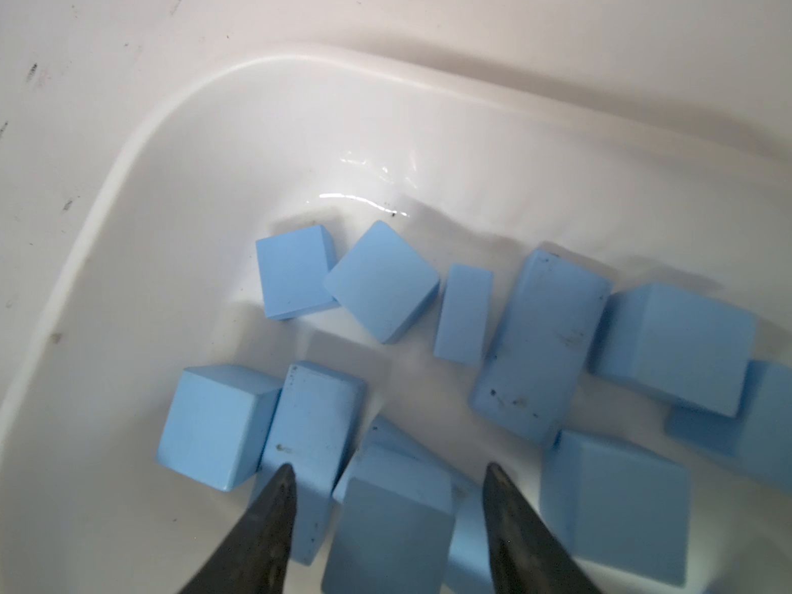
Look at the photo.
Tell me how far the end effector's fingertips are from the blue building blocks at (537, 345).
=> 0.066 m
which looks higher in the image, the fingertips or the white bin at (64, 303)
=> The white bin at (64, 303)
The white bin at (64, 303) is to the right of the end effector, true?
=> No
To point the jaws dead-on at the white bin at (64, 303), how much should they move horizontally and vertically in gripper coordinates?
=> Left: 0.088 m, up: 0.044 m
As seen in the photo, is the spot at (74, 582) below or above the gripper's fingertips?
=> Below
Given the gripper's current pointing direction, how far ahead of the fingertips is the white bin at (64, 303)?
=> 0.016 m
